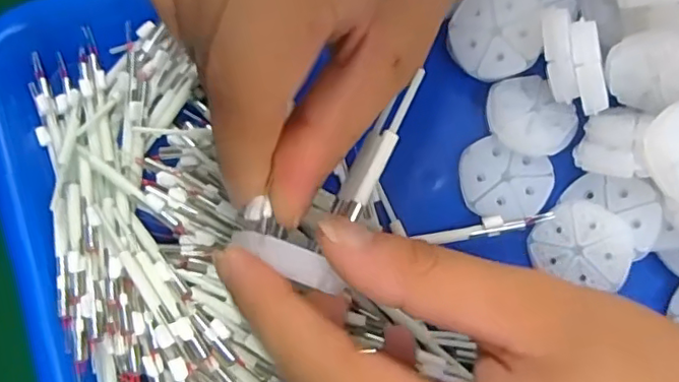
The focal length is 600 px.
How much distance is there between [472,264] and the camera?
161 mm

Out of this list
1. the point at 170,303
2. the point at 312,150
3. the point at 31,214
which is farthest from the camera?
the point at 31,214

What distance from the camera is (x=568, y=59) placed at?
0.233 metres

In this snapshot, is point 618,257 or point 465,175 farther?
point 465,175

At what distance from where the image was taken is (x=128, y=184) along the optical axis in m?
0.240

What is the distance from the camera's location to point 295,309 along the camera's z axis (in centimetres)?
15.2

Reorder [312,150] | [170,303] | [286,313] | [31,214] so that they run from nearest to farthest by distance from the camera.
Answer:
[286,313]
[312,150]
[170,303]
[31,214]

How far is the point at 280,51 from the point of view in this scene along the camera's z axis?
0.482 feet

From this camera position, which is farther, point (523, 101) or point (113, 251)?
point (523, 101)

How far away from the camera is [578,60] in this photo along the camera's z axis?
9.17 inches

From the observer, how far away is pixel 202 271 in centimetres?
23.4

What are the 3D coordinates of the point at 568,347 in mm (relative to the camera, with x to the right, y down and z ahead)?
(57, 39, 148)

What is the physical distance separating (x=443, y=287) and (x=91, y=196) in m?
0.155

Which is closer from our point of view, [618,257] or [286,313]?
[286,313]

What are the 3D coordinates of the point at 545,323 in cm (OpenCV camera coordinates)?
(5.2, 3.4, 15.2)

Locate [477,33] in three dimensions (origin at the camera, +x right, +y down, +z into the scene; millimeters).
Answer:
(59, -67, 255)

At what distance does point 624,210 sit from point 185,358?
0.177 m

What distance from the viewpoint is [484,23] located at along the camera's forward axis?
0.253 metres

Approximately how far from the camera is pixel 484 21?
0.830 ft

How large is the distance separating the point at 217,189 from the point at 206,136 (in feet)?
0.083

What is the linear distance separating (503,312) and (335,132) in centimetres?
6.8

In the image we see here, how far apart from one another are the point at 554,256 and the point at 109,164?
7.29 inches

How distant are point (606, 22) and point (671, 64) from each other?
0.038m
